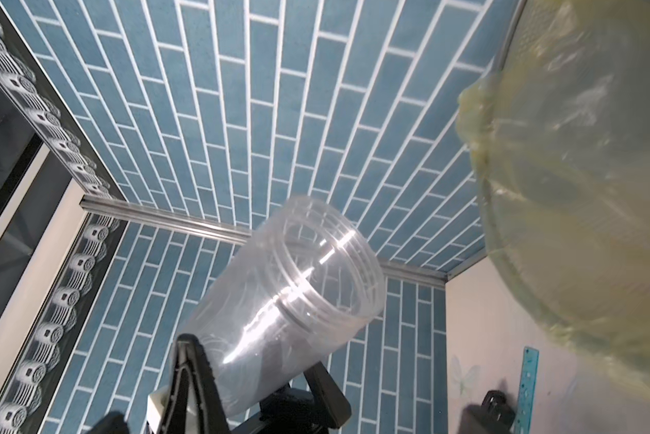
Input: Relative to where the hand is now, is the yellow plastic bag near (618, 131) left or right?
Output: right
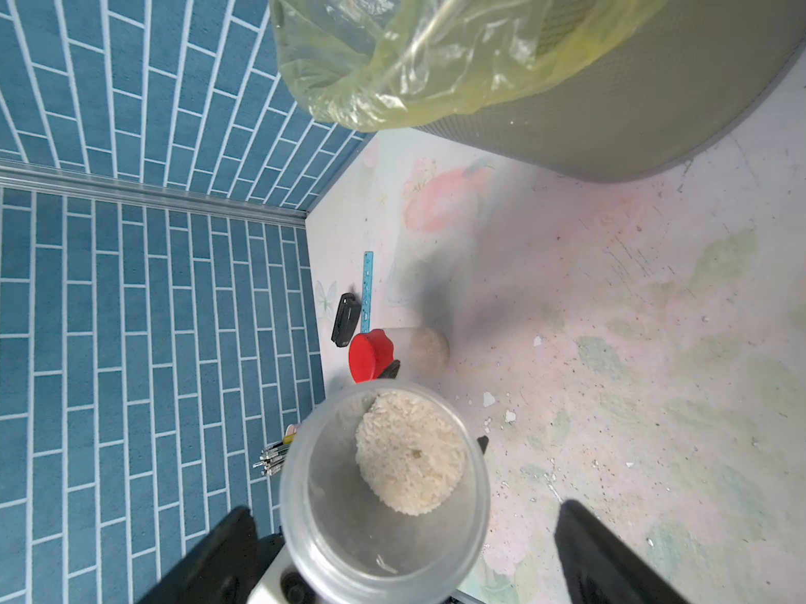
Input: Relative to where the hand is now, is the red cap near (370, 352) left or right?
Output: left
